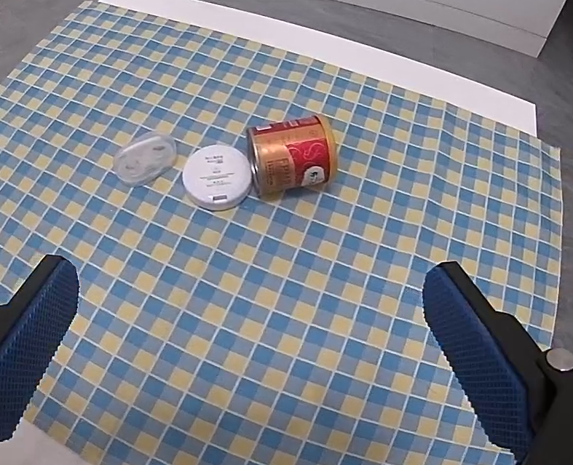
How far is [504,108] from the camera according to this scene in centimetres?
43.7

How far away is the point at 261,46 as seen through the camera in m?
0.450

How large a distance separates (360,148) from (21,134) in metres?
0.329

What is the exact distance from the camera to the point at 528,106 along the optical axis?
1.450 ft

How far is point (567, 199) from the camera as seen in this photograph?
0.962 metres

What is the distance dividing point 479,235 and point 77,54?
1.480 ft

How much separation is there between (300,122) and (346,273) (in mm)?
124

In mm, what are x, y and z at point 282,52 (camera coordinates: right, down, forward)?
(-3, -189, 448)

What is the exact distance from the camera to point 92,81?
16.28 inches

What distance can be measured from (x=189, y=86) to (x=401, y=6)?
987 mm

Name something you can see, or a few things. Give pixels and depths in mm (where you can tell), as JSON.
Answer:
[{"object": "blue-and-yellow checked cloth", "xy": [282, 320], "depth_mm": 330}, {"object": "small clear plastic case", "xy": [145, 158]}, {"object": "flat round white container", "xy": [214, 176], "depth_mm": 358}, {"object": "red-and-gold can", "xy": [293, 154], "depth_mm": 333}]

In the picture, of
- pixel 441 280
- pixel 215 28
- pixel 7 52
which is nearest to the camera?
pixel 441 280

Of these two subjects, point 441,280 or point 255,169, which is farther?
point 255,169

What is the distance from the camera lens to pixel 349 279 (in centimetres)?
34.7

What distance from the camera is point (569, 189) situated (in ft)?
3.195

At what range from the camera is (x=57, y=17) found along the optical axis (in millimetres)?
1108

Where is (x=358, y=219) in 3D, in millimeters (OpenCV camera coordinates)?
(60, -10, 371)

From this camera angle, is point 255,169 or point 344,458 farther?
point 255,169
